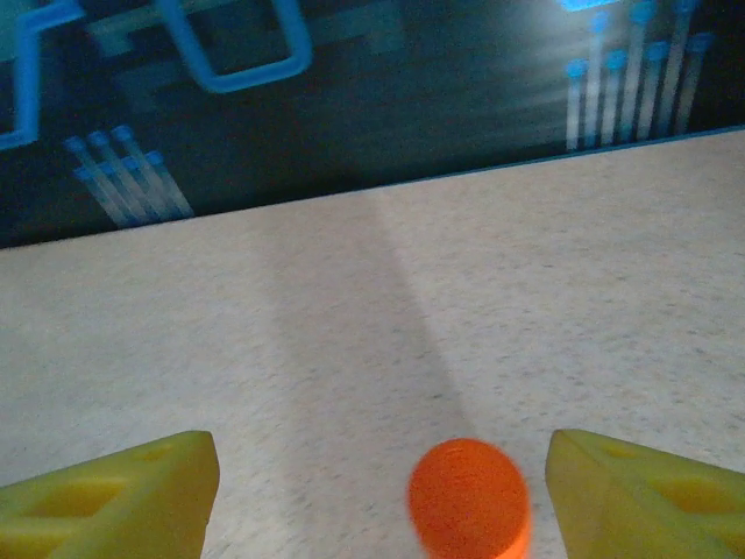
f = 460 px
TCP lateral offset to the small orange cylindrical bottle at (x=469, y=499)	right by 4 centimeters
